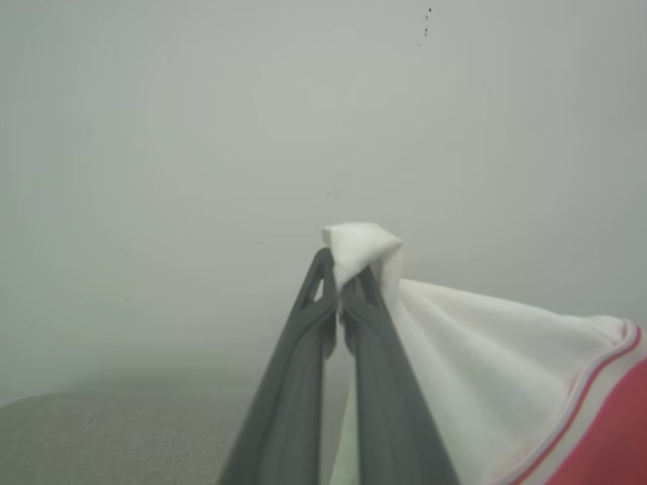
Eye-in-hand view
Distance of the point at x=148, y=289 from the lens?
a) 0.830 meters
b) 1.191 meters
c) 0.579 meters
c
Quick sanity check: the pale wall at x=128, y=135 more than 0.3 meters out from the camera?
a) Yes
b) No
a
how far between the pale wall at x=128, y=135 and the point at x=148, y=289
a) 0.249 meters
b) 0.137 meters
a
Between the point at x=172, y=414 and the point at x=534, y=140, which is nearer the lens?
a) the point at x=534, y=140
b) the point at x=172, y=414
b
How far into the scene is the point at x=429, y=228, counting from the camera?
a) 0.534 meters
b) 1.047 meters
a
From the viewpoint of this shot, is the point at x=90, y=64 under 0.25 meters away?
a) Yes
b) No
b
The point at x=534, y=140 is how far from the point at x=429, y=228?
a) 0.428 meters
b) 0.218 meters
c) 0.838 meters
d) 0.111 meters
b
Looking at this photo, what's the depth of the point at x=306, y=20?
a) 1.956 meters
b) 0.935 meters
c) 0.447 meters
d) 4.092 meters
c
